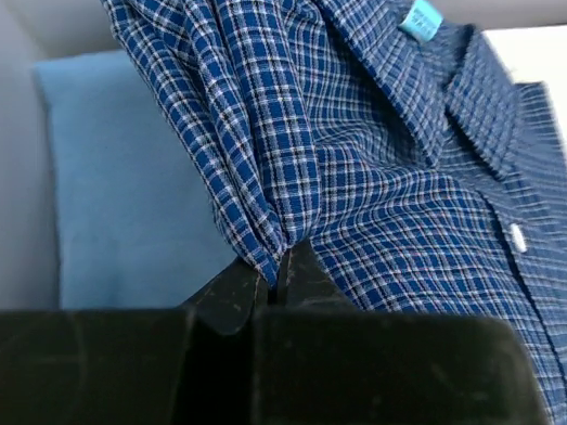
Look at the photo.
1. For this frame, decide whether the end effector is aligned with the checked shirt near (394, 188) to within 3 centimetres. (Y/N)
N
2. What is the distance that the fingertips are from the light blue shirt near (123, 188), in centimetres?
15.8 centimetres
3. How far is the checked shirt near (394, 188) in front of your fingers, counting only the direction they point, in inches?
1.1 inches
